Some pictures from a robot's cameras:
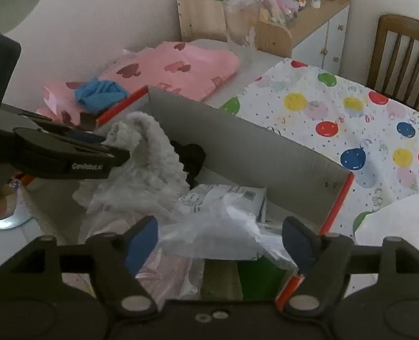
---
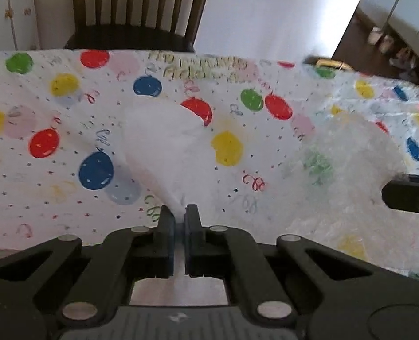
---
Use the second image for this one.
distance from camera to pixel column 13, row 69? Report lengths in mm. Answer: ~386 mm
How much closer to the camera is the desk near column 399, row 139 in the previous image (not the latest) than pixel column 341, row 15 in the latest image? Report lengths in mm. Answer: 848 mm
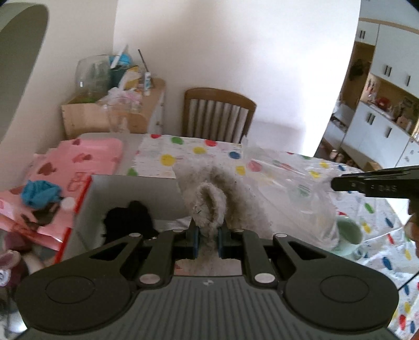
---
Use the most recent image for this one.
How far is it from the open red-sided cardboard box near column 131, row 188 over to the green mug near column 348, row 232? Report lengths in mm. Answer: ~480 mm
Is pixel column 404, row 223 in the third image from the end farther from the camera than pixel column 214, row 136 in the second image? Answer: No
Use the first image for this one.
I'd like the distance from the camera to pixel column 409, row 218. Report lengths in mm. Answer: ~304 mm
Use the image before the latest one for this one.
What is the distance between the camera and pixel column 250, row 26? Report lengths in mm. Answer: ~1201 mm
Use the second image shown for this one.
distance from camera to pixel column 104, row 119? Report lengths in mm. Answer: ~378 mm
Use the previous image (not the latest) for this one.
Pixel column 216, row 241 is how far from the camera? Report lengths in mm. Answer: ~105 mm
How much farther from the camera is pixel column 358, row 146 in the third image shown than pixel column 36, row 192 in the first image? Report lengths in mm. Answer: 1769 mm
